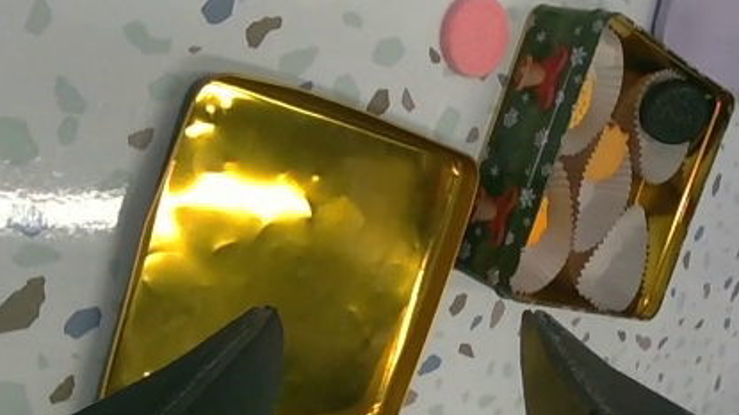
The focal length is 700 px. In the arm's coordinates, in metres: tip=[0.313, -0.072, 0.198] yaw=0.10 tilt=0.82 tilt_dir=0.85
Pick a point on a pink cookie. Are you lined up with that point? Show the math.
Pink cookie: at (474, 25)
Going straight down, the gripper lands at: (135, 150)
Gap right in the image ≈ 0.181 m
Gap up in the image ≈ 0.043 m
Image right, in the arm's axes = (cos(yaw), sin(yaw)) = (cos(0.10), sin(0.10)) = (0.995, 0.100)
Image up, in the arm's axes = (-sin(yaw), cos(yaw)) = (-0.100, 0.995)
Move = gap right × image right + gap up × image up = 0.181 × (0.995, 0.100) + 0.043 × (-0.100, 0.995) = (0.176, 0.061) m
Goal = tip + move = (0.313, -0.072) + (0.176, 0.061) = (0.489, -0.011) m
Distance to move = √(0.176² + 0.061²) = 0.186 m
Lined up (within 0.02 m)? 0.186 ≥ 0.02, so no
